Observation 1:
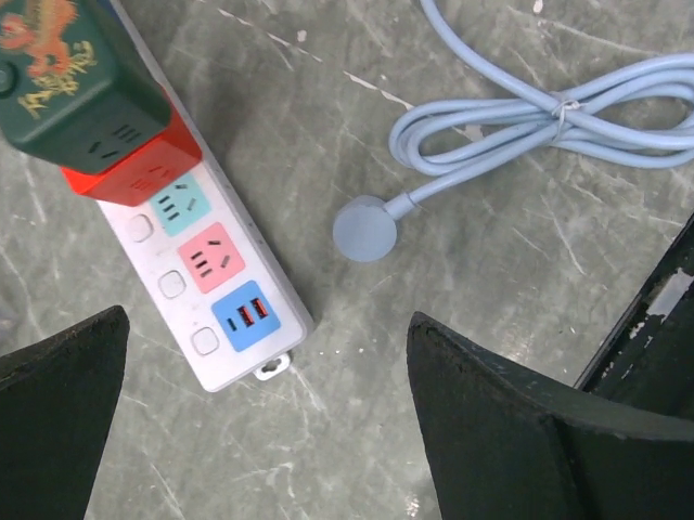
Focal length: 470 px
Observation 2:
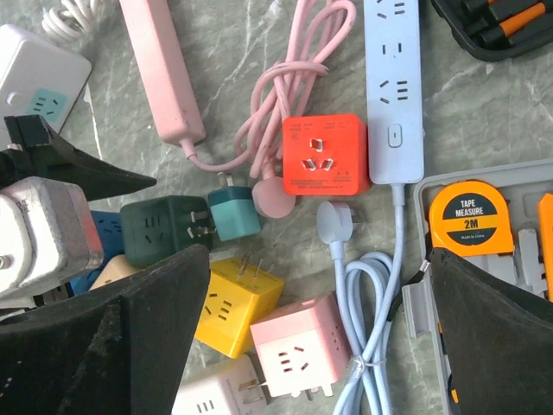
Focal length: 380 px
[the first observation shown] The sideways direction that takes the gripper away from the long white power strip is right.
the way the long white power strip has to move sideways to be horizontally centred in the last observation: right.
